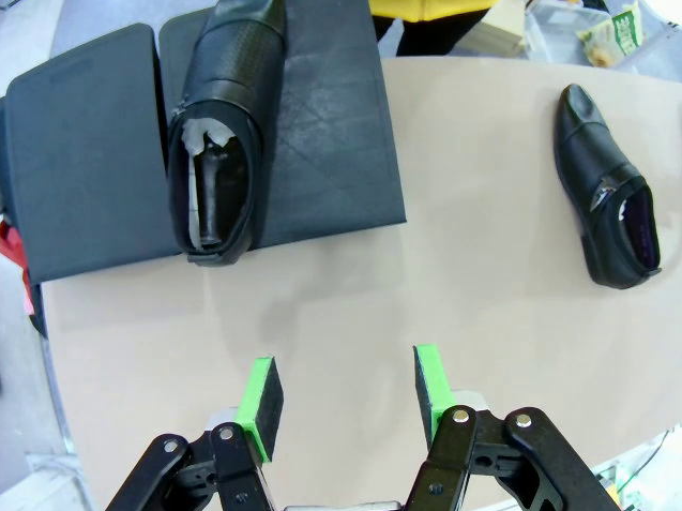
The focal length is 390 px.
Q1. What is the Euclidean distance between the spot at pixel (x=102, y=307) and the low black stand at pixel (x=95, y=160)?
(A) 43 mm (B) 20 mm (C) 186 mm (D) 89 mm
A1. (C)

Q2. Distance to the spot at pixel (x=268, y=327) exceeds distance to the low black stand at pixel (x=95, y=160) by how much?
(A) 28 mm (B) 49 mm (C) 84 mm (D) 145 mm
A2. (C)

Q3. Estimate the camera's range to the spot at pixel (x=152, y=163).
(A) 346 mm (B) 714 mm (C) 168 mm
A3. (A)

Q4. Find the distance between the spot at pixel (x=634, y=174) and the camera.
(A) 832 mm (B) 1270 mm (C) 357 mm (D) 545 mm
A4. (C)

Q5. Is the spot at pixel (x=102, y=307) more remote from the camera than the spot at pixel (x=299, y=198)?
(A) Yes (B) No
A5. (A)

Q6. Using depth, how far is the spot at pixel (x=299, y=198) from the spot at pixel (x=80, y=357)?
(A) 354 mm (B) 162 mm (C) 776 mm (D) 1700 mm
A6. (A)

